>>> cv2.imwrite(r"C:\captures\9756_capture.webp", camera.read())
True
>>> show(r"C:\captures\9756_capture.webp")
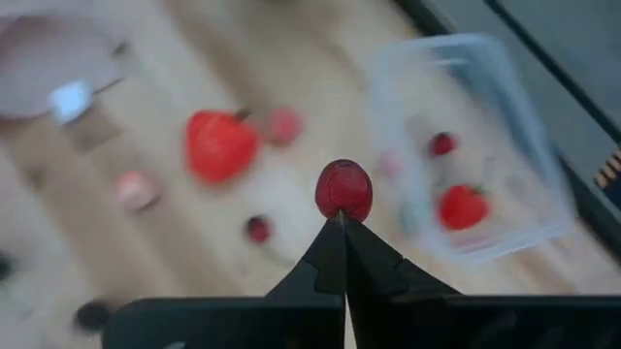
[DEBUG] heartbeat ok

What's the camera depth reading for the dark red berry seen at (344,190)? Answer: ~4.6 inches
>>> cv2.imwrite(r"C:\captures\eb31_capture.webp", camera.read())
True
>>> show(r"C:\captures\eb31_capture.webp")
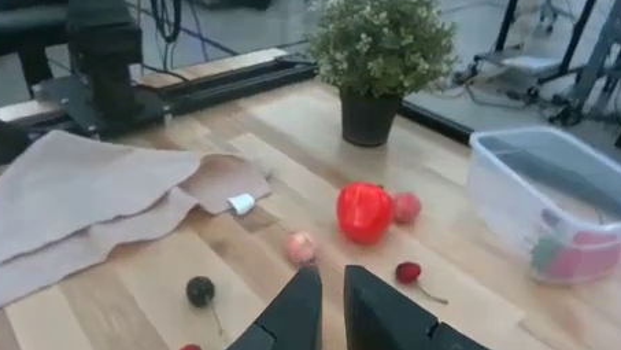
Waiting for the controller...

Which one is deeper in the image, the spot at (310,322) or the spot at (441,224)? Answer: the spot at (441,224)
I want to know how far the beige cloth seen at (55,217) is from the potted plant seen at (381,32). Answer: ~15.7 inches
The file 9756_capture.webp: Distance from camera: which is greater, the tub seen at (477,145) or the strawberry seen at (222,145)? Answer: the tub
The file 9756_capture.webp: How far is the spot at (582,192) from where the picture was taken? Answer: ~13.2 inches
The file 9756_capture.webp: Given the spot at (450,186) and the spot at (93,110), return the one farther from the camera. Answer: the spot at (450,186)
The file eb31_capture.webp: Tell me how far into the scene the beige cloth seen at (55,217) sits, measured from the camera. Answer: ~17.3 inches
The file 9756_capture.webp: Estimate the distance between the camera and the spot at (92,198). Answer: ~9.9 inches
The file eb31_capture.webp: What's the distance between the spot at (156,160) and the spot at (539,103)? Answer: ~127.8 inches
